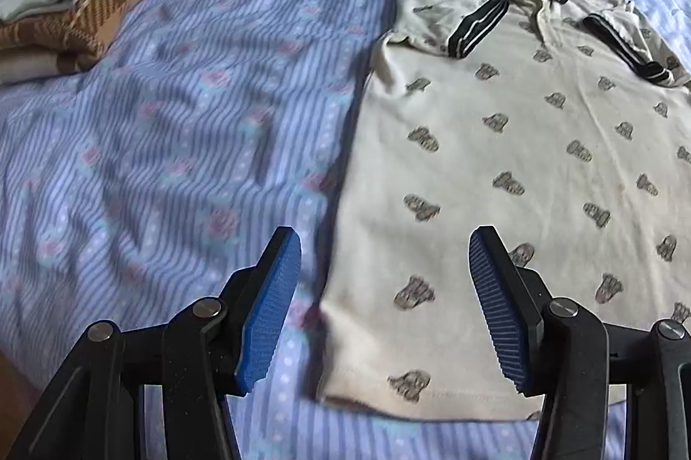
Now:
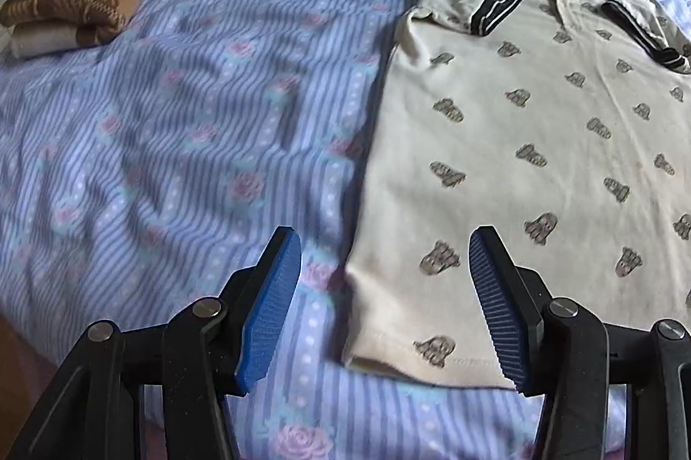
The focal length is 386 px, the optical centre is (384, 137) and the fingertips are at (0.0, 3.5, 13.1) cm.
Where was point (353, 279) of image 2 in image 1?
[327, 317]
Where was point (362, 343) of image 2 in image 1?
[335, 381]
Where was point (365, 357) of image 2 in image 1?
[338, 396]
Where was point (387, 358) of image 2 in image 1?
[360, 395]
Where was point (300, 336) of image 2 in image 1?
[276, 374]
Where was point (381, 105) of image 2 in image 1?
[355, 137]
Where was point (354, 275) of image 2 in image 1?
[328, 312]
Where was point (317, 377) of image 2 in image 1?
[292, 415]
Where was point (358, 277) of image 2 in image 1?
[332, 314]
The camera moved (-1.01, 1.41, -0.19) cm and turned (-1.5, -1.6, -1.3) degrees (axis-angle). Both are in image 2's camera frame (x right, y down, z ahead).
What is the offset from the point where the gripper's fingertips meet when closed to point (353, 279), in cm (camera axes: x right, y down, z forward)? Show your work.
Match in image 1: (327, 317)
Lens distortion: too large to triangulate
Depth by eye ~ 17.9 cm
Right of the camera ~ -1.5 cm
Down from the camera ~ 6.9 cm
Offset = (right, down, depth) - fingertips = (-1.5, 6.9, 17.9) - (0.0, 3.5, 13.1) = (-1.5, 3.4, 4.8) cm
Would closing now pinch that exact spot? no
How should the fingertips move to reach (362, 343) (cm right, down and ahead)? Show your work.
Match in image 1: (335, 381)
Lens distortion: too large to triangulate
Depth by eye ~ 15.1 cm
Right of the camera ~ -0.9 cm
Down from the camera ~ 9.0 cm
Offset = (right, down, depth) - fingertips = (-0.9, 9.0, 15.1) - (0.0, 3.5, 13.1) = (-0.9, 5.5, 2.0) cm
Would closing now pinch that exact spot? no
